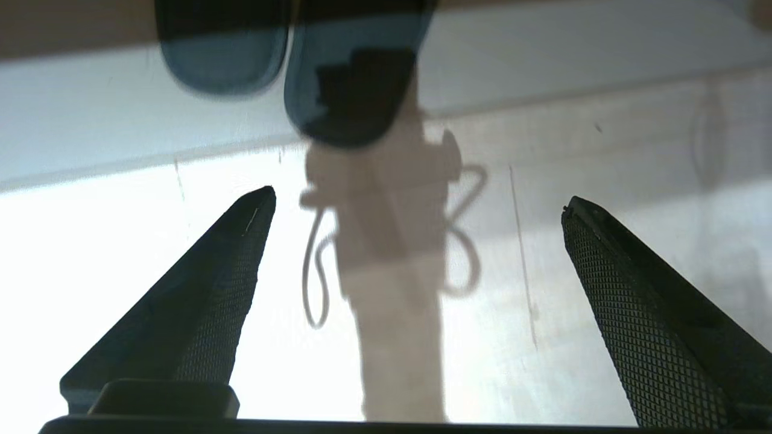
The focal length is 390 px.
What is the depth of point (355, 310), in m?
0.386
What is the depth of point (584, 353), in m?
0.441
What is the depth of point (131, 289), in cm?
34.5
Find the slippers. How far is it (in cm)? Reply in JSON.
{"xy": [353, 90], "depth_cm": 27.8}
